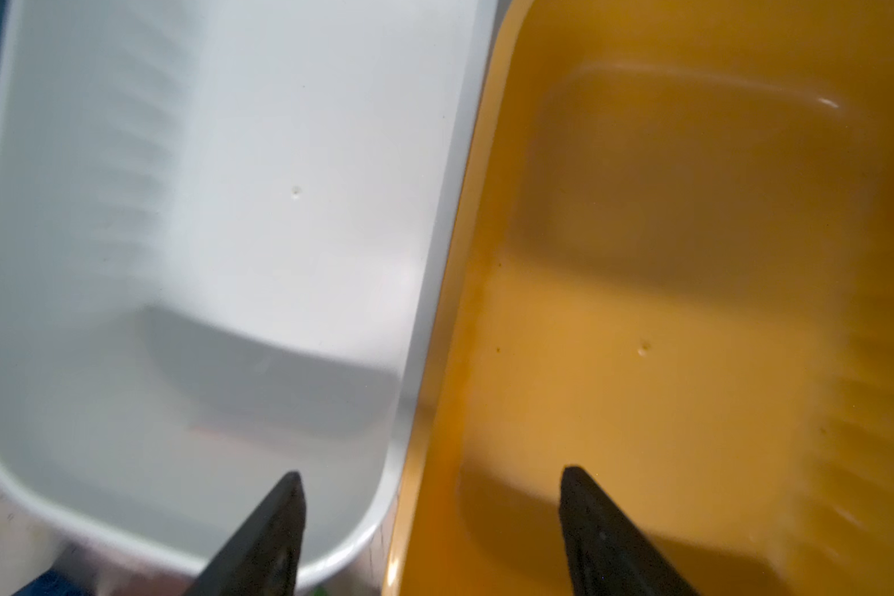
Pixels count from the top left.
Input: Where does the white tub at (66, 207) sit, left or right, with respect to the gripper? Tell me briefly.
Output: Hmm, left.
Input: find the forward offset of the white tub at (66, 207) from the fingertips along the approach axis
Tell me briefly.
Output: Estimated 8.9 centimeters.
